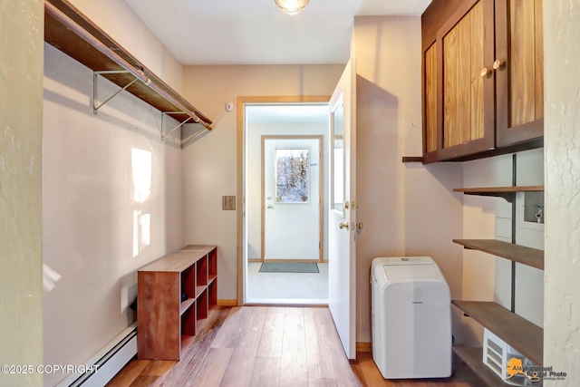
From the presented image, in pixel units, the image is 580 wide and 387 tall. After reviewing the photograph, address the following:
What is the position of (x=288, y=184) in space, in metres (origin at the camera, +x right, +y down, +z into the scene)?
(-0.02, -0.15, 4.29)

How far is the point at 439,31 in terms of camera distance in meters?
1.63

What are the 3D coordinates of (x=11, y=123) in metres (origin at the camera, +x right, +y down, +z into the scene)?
(-0.44, -0.11, 0.40)

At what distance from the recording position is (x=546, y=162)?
1.52 feet

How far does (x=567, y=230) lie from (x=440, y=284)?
1307mm

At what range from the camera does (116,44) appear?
126cm

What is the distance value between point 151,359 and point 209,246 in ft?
3.31

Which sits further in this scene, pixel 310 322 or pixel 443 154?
pixel 310 322

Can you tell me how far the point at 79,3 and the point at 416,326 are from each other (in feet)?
8.41

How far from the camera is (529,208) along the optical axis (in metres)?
1.28

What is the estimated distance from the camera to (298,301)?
103 inches

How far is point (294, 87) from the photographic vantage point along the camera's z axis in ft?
8.19

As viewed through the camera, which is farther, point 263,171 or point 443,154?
point 263,171

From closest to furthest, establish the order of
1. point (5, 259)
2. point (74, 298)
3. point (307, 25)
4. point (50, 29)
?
1. point (5, 259)
2. point (50, 29)
3. point (74, 298)
4. point (307, 25)

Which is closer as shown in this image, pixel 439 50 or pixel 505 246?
pixel 505 246

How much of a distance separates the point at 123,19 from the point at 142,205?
4.09 feet

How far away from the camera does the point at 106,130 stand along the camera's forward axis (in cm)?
153

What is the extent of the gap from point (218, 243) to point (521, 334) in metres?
2.25

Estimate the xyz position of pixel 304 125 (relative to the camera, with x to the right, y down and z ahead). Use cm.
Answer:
(25, -113, 423)

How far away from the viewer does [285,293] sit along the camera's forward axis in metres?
2.96

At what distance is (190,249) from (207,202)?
1.57 ft

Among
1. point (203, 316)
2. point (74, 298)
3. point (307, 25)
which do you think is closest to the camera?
point (74, 298)

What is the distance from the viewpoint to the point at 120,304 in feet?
5.41
